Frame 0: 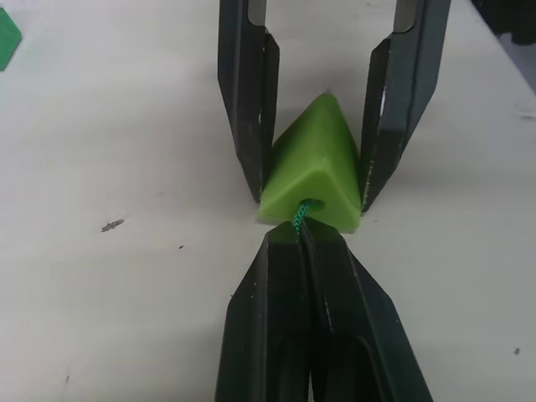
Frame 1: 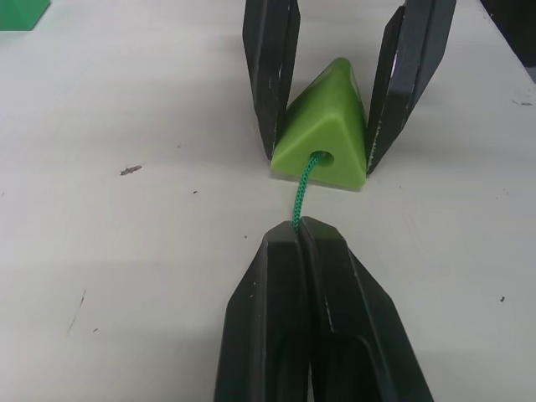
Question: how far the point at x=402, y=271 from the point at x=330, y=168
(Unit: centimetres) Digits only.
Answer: 3.7

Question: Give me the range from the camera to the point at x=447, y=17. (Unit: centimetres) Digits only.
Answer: 9.3

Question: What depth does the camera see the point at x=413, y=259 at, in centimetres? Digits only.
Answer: 9.6

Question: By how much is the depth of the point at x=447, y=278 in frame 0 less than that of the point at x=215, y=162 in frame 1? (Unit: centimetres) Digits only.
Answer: 2.3

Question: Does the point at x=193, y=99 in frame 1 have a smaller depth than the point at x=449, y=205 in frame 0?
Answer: No

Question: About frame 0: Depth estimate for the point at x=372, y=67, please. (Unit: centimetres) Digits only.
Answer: 9.4

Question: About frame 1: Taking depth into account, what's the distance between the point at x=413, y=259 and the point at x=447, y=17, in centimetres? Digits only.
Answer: 7.0

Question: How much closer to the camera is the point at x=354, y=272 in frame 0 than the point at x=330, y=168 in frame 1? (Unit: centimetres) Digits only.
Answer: 3.6

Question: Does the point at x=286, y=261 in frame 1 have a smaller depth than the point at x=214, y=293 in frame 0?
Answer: Yes

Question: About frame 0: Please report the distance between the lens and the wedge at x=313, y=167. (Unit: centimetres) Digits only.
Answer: 8.6

